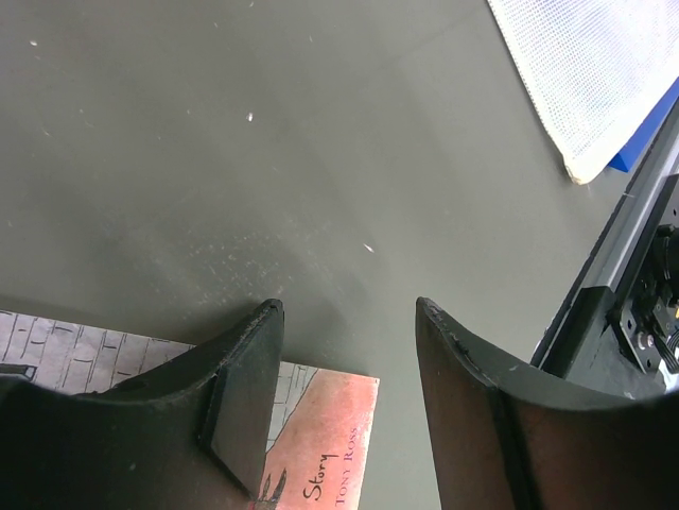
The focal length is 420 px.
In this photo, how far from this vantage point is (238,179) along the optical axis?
0.496 feet

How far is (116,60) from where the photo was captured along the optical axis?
0.131 metres

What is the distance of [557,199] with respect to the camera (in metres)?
0.274

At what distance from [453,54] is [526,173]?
8.5cm

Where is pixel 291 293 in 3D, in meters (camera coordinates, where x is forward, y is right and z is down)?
(0.160, -0.021, 0.015)

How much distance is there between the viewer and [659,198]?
1.198 ft

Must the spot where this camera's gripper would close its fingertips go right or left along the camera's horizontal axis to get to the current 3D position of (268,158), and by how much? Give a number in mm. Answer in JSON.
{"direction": "left", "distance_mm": 30}

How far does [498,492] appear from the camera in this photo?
2.76 inches

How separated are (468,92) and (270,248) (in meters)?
0.150

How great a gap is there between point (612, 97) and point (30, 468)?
383 mm

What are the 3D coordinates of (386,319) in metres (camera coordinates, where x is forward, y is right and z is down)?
(0.185, 0.019, 0.028)

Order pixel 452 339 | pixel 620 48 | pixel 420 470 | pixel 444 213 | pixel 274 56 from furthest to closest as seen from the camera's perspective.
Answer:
1. pixel 620 48
2. pixel 444 213
3. pixel 420 470
4. pixel 274 56
5. pixel 452 339

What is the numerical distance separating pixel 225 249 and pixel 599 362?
0.270 metres

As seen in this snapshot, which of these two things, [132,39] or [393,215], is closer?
[132,39]

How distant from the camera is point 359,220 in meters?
0.181

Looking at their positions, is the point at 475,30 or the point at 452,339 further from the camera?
the point at 475,30

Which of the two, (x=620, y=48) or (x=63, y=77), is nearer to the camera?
(x=63, y=77)

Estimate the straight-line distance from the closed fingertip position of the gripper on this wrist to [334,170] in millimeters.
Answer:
61

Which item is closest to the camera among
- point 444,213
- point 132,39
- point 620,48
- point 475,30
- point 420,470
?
point 132,39

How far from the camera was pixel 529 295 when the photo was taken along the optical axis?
24.9 cm

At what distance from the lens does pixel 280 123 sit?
163mm

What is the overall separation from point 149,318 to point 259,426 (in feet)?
0.166

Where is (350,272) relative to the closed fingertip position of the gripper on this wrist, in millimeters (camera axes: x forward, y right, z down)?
(27, 1, -12)

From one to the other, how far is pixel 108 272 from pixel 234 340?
53mm

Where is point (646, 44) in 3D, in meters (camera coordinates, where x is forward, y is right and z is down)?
(0.346, 0.255, -0.178)

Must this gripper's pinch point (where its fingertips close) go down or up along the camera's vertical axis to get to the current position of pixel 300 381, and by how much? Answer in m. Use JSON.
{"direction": "down", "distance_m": 0.027}

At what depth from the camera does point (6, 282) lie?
11.2 cm
